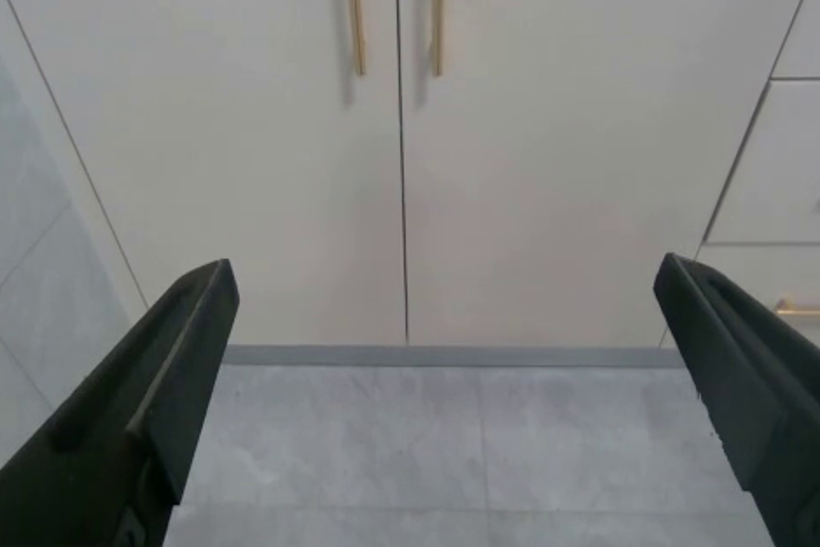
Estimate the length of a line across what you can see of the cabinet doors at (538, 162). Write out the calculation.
True size ~ 38.8 cm
Opposite edges: (404, 162), (731, 162)
Apparent size = 731 - 404 = 327 px
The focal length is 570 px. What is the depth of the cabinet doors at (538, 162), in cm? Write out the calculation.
Distance = focal length * true size / apparent size = 570 * 38.8 / 327 = 67.6 cm
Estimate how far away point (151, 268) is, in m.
0.784
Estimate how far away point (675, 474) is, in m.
0.832
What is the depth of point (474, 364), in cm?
99.8
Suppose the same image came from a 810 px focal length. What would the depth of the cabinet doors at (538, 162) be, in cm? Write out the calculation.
Distance = focal length * true size / apparent size = 810 * 38.8 / 327 = 96.1 cm
